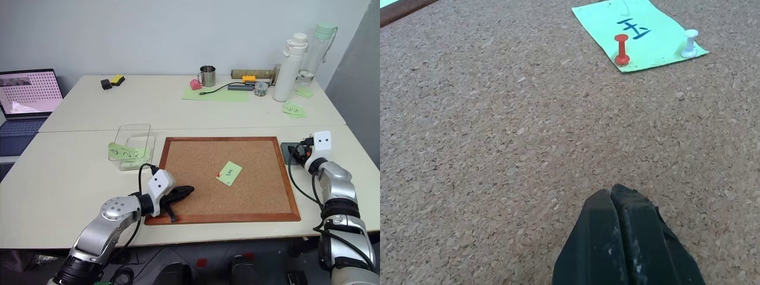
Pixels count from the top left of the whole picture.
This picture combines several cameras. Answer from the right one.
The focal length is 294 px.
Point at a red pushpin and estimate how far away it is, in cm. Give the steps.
Location: (623, 49)
Endpoints: (622, 34), (622, 65)
Apparent size = 65 - 34 = 31 px
Real size: about 1.5 cm
Depth = focal length * real size / apparent size = 294 * 1.5 / 31 = 14.2 cm
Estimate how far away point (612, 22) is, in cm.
17.6
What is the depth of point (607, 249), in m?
0.063
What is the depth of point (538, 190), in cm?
10.8
